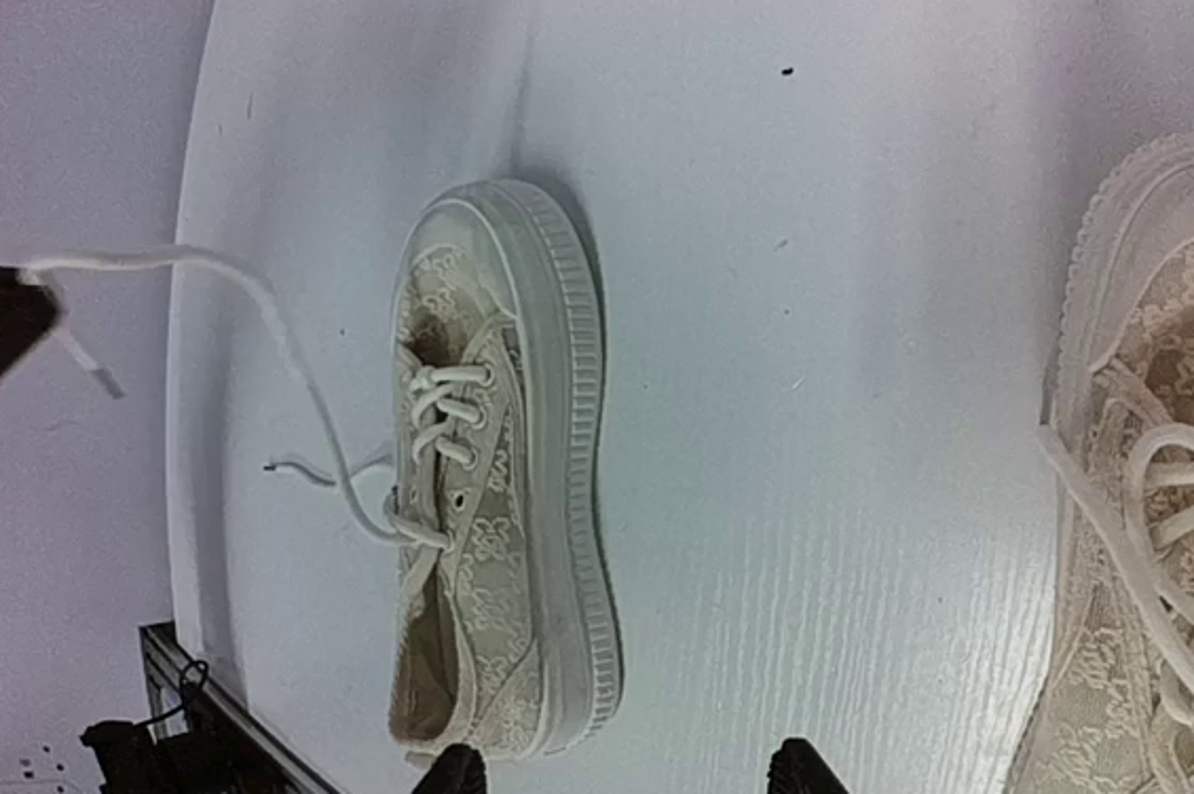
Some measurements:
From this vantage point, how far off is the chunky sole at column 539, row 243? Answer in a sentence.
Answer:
The chunky sole at column 539, row 243 sits about 0.280 m away.
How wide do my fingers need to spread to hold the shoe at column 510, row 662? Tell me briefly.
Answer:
Around 0.081 m across.
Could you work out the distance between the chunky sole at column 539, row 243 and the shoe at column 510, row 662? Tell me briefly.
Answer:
Just about 0.160 m.
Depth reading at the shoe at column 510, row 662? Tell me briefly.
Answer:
0.255 m, roughly.
